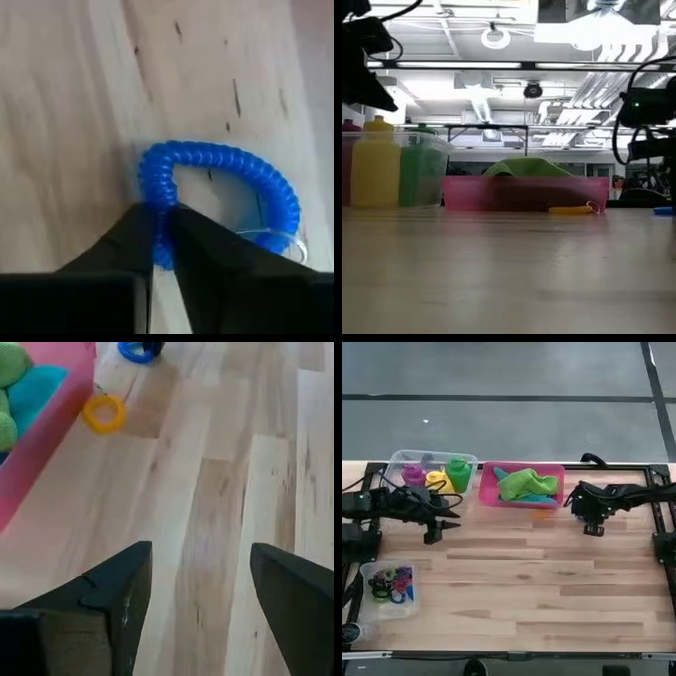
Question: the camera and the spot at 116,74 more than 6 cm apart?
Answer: Yes

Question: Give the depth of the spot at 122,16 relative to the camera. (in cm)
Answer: 8.3 cm

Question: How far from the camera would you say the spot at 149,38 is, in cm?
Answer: 8.6 cm

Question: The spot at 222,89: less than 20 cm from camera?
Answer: Yes

